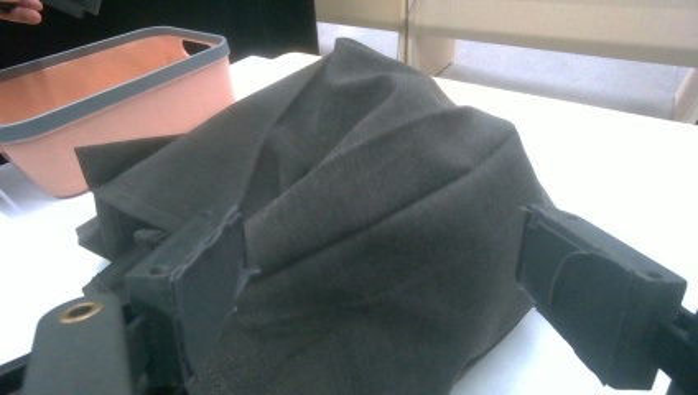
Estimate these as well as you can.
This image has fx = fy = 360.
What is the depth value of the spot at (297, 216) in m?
0.144m

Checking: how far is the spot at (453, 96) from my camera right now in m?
0.522m

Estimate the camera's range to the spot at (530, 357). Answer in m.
0.213m

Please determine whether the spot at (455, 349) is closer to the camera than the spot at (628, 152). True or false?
true

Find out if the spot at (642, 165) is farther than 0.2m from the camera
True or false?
true

